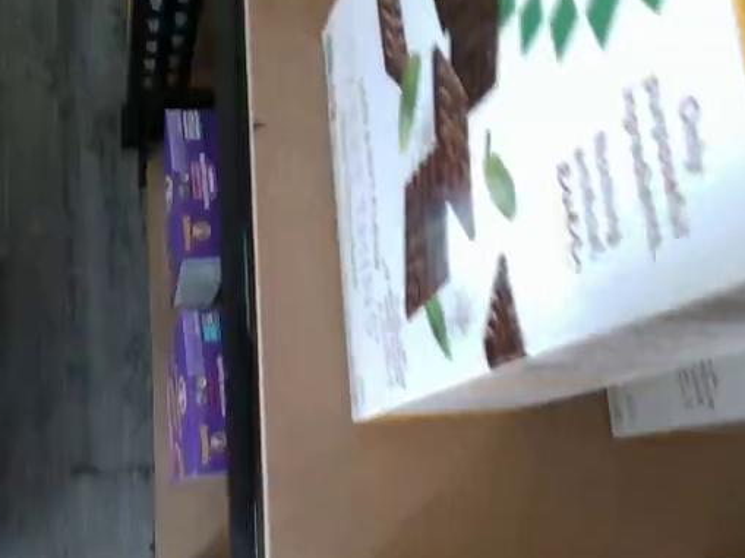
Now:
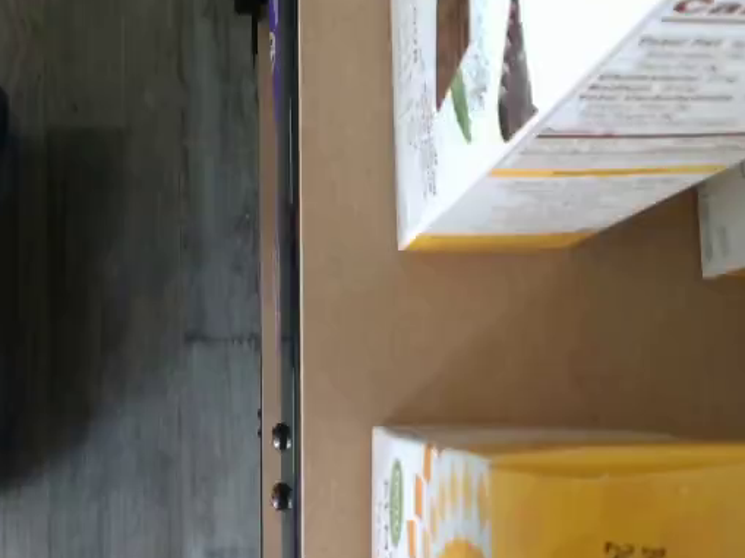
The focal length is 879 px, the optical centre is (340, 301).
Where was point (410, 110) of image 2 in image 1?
[370, 307]
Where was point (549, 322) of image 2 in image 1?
[488, 483]
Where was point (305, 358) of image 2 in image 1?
[273, 529]
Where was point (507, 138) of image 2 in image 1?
[493, 367]
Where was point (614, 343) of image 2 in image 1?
[544, 498]
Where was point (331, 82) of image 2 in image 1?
[287, 271]
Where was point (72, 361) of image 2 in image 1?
out of view
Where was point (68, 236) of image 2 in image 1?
out of view
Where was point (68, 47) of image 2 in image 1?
out of view
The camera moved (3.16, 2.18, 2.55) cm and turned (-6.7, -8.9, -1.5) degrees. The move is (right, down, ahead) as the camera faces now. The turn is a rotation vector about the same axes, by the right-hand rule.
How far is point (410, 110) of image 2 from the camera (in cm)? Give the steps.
Match in image 1: (370, 307)
Lens distortion: small
With the camera's turn undone = (370, 307) rotated by (6.7, 8.9, 1.5) degrees = (510, 205)
Parallax in x = 510 − 410 = 100 px
Pixels from centre = 510 − 340 = 170 px
Depth = (focal length × move right − pixels from centre × move ahead) / parallax = (879 × 3.16 − 170 × 2.55) / 100 = (2777.64 − 433.5) / 100 = 2344.14 / 100 = 23.4 cm
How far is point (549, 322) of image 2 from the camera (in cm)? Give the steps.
Match in image 1: (488, 483)
Lens distortion: small
With the camera's turn undone = (488, 483) rotated by (6.7, 8.9, 1.5) degrees = (626, 388)
Parallax in x = 626 − 549 = 77 px
Pixels from centre = 626 − 340 = 286 px
Depth = (focal length × move right − pixels from centre × move ahead) / parallax = (879 × 3.16 − 286 × 2.55) / 77 = (2777.64 − 729.3) / 77 = 2048.34 / 77 = 26.6 cm
